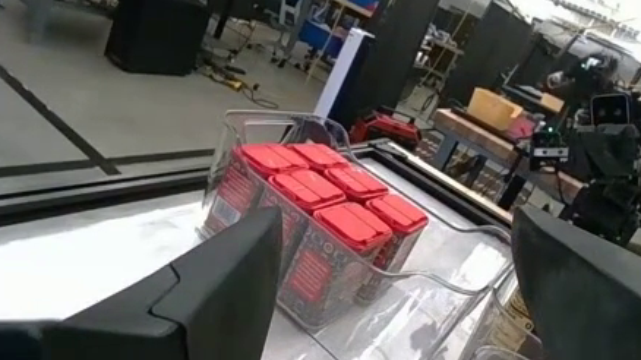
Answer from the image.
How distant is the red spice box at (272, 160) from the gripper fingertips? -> Estimated at 310mm.
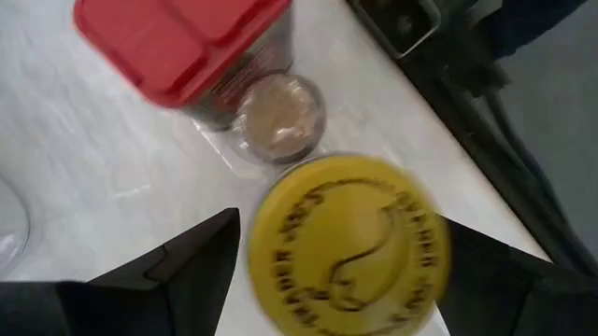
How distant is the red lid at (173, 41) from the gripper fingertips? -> Estimated at 80mm.
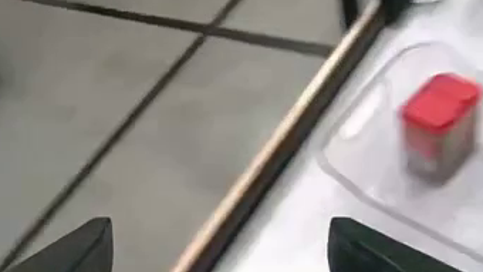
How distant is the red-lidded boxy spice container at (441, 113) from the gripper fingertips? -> Estimated at 369mm.
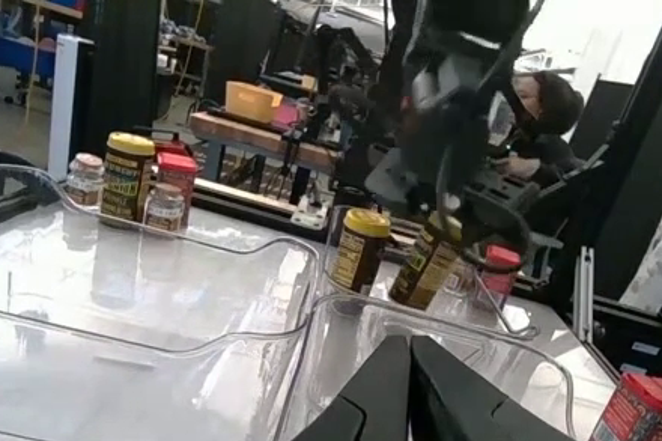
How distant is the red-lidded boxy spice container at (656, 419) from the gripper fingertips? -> Estimated at 353mm.
